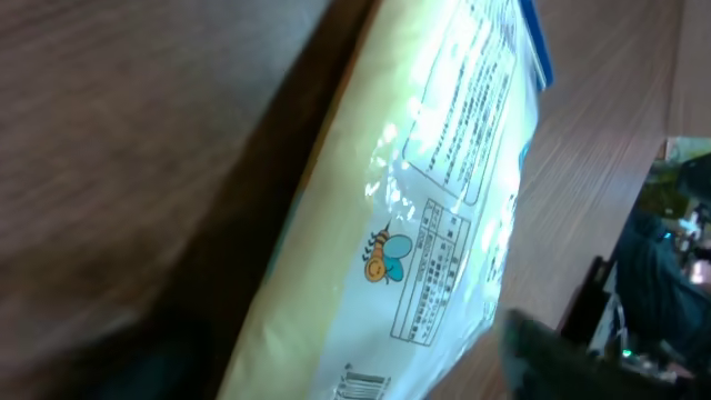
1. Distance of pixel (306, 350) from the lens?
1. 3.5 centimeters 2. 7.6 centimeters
2
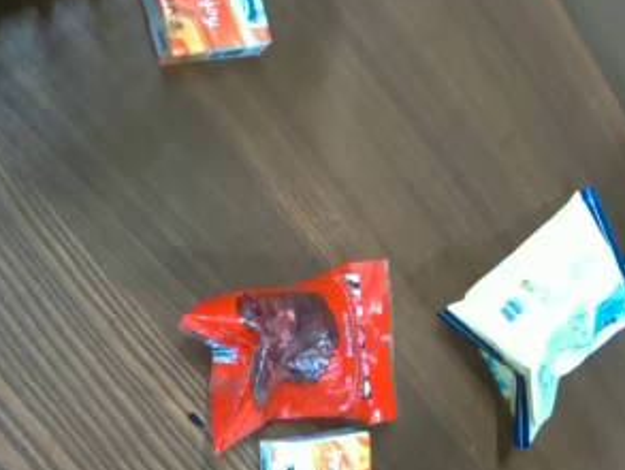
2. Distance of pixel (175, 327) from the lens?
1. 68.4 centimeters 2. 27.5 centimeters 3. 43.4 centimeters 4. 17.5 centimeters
3
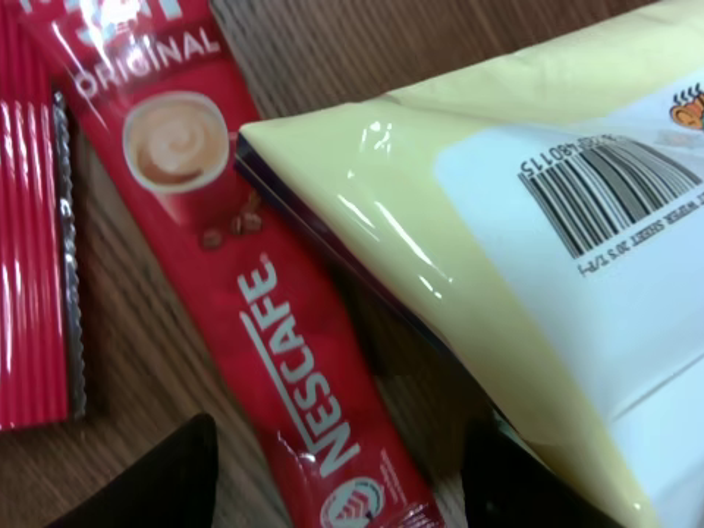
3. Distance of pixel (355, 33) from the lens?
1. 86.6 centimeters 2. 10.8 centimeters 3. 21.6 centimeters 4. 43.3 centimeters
2
